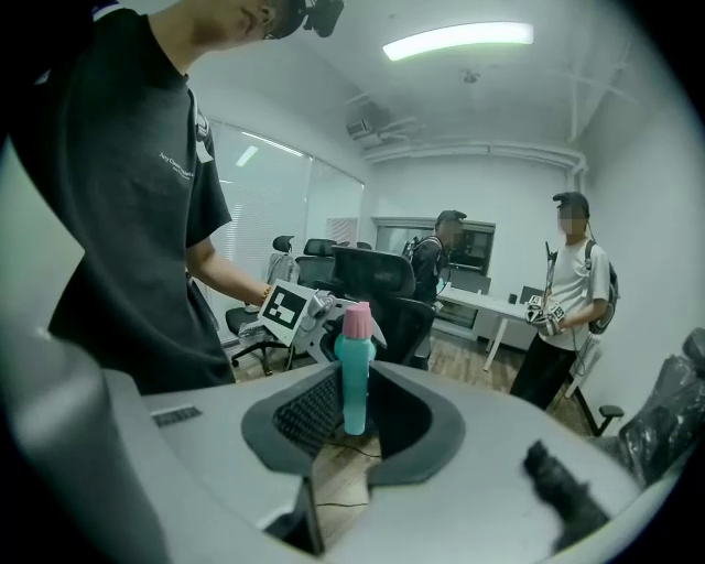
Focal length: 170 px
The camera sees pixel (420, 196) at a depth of 2655 millimetres.
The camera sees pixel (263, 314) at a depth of 244 millimetres.
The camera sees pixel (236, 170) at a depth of 1424 millimetres.
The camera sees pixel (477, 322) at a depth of 2364 millimetres.
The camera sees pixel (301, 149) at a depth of 1888 millimetres.
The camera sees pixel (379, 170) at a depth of 2997 millimetres.
